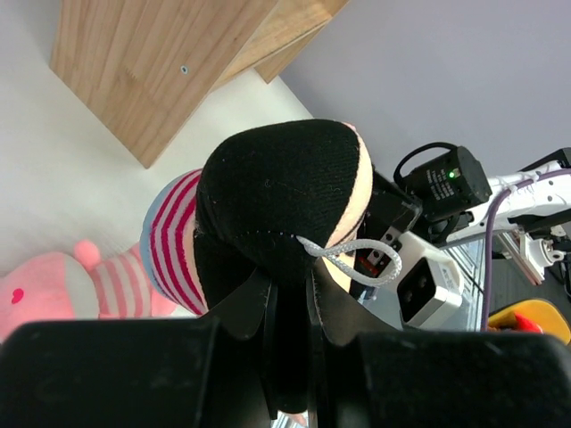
Please report the distance between the lens and the spot at pixel (161, 127).
A. 26 centimeters
B. 48 centimeters
C. 88 centimeters
Answer:
B.
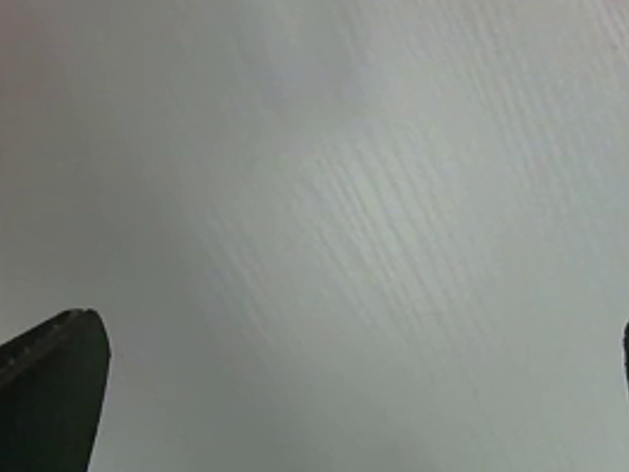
Please report the distance between the lens and the spot at pixel (17, 219).
A. 47 centimeters
B. 31 centimeters
C. 21 centimeters
Answer:
B.
